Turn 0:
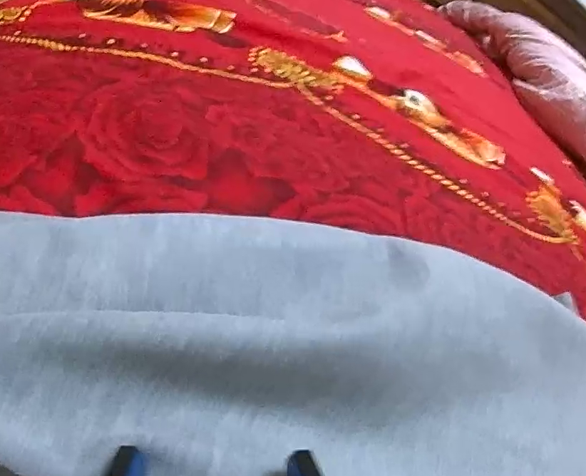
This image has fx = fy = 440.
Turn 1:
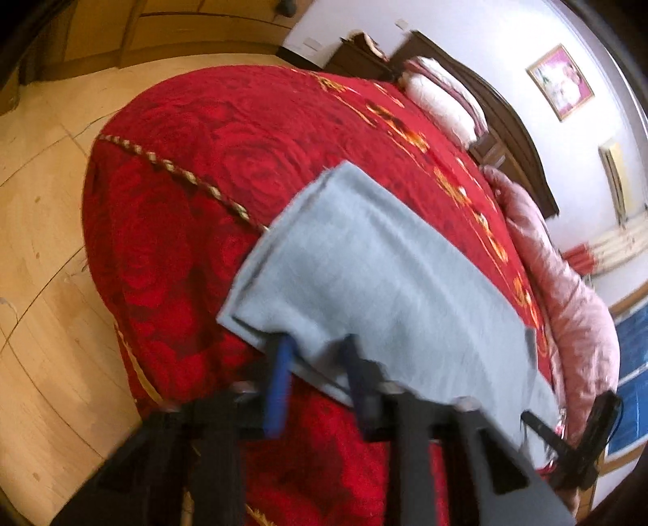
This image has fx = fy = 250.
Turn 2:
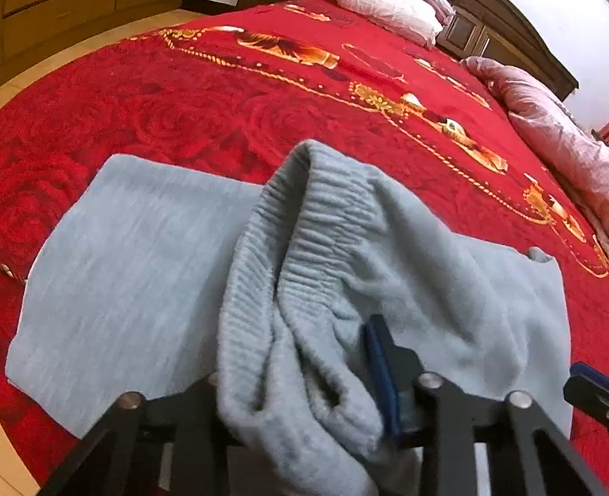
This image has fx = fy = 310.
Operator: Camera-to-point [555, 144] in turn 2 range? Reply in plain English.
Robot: Point [555, 144] in turn 2 lies at roughly 588 millimeters from the camera.
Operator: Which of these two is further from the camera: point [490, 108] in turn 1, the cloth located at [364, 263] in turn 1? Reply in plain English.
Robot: Of point [490, 108] in turn 1 and the cloth located at [364, 263] in turn 1, the one with the larger depth is point [490, 108] in turn 1.
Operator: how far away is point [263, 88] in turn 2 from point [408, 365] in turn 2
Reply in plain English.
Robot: The real-world distance between point [408, 365] in turn 2 and point [263, 88] in turn 2 is approximately 255 millimeters.
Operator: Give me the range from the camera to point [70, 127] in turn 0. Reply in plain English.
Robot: Seen from the camera, point [70, 127] in turn 0 lies at a depth of 204 millimeters.
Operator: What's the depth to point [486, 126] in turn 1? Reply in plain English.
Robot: The camera sees point [486, 126] in turn 1 at a depth of 1091 millimeters.
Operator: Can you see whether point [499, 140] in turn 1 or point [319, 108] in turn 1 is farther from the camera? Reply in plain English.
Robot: Depth comparison of point [499, 140] in turn 1 and point [319, 108] in turn 1: the farther is point [499, 140] in turn 1.
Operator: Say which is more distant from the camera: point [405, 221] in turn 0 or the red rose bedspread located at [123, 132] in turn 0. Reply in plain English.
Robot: Of point [405, 221] in turn 0 and the red rose bedspread located at [123, 132] in turn 0, the more distant from the viewpoint is point [405, 221] in turn 0.
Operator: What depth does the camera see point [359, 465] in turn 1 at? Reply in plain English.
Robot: The distance from the camera to point [359, 465] in turn 1 is 96 millimeters.
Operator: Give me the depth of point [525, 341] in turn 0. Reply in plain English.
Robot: Point [525, 341] in turn 0 appears at a camera distance of 189 millimeters.
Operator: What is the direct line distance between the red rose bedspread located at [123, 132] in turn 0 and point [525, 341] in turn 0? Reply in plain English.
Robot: The distance of the red rose bedspread located at [123, 132] in turn 0 from point [525, 341] in turn 0 is about 227 millimeters.
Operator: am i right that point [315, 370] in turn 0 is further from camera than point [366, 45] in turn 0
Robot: no
